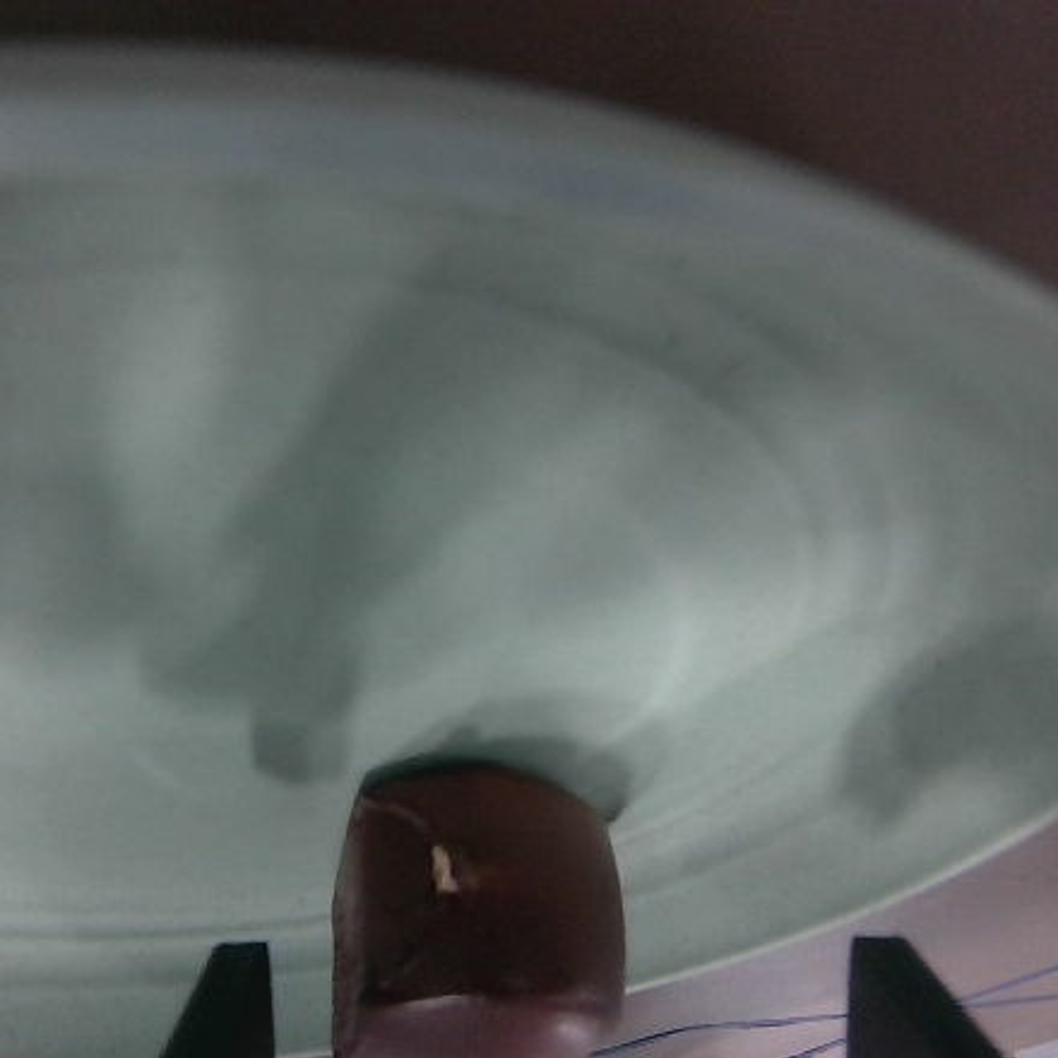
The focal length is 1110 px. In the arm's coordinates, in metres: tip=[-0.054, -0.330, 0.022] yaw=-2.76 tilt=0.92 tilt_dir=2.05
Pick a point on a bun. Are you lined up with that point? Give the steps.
Bun: pixel (474, 929)
Spot straight below the gripper: (554, 980)
Offset right in the image ≈ -0.011 m
Offset up in the image ≈ 0.026 m
Image right, in the arm's axes = (cos(yaw), sin(yaw)) = (cos(-2.76), sin(-2.76)) = (-0.928, -0.372)
Image up, in the arm's axes = (-sin(yaw), cos(yaw)) = (0.372, -0.928)
Move = offset right × image right + offset up × image up = -0.011 × (-0.928, -0.372) + 0.026 × (0.372, -0.928) = (0.020, -0.020) m
New position = tip + move = (-0.054, -0.330) + (0.020, -0.020) = (-0.034, -0.350) m
Length of the move = √(0.020² + (-0.020)²) = 0.028 m
Lined up (within 0.02 m)? 0.028 ≥ 0.02, so no
